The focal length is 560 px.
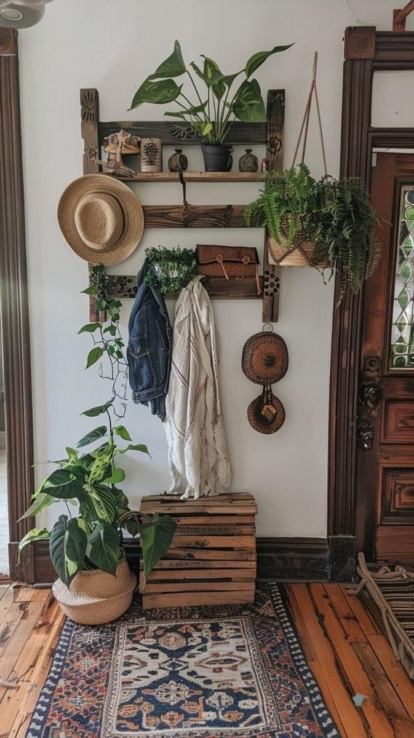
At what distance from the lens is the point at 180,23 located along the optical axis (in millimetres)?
2434

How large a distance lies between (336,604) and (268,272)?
1553 millimetres

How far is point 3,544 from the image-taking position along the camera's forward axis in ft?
10.0

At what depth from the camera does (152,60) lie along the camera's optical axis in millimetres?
2453

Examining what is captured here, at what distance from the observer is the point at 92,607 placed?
7.57 ft

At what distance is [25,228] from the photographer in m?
2.54

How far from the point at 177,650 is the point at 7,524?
146 centimetres

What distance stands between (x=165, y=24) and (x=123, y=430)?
179 cm

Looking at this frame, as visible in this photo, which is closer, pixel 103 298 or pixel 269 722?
pixel 269 722

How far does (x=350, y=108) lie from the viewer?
2449 mm

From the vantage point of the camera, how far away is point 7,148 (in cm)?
247

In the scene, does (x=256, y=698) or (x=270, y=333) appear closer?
(x=256, y=698)

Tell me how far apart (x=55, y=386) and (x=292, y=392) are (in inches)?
44.7

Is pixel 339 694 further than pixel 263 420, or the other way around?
pixel 263 420

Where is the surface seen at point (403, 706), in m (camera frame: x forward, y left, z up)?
(1.92, -0.68, -1.17)

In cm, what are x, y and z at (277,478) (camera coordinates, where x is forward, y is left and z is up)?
(270, -34, -53)

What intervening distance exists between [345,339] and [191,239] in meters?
0.86

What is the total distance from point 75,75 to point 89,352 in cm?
123

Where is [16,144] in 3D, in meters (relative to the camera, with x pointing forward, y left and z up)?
(2.46, 0.84, 0.99)

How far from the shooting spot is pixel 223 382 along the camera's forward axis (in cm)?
265

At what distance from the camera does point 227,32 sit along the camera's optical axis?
8.00 feet
